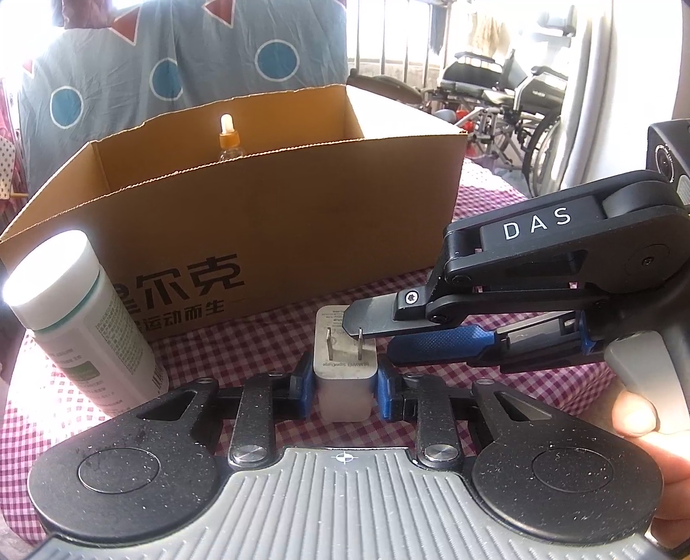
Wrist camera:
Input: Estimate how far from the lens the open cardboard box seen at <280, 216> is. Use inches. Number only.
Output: 6.5
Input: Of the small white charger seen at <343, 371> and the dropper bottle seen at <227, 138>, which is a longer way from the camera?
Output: dropper bottle
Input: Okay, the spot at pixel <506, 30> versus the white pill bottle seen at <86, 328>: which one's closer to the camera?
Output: white pill bottle seen at <86, 328>
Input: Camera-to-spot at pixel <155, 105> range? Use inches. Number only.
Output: 42.5
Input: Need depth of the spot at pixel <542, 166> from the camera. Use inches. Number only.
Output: 40.2
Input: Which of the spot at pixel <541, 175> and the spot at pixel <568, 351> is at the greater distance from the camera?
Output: spot at pixel <541, 175>
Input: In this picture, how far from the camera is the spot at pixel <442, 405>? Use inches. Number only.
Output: 3.2
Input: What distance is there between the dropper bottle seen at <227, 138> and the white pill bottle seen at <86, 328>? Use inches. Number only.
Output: 9.1
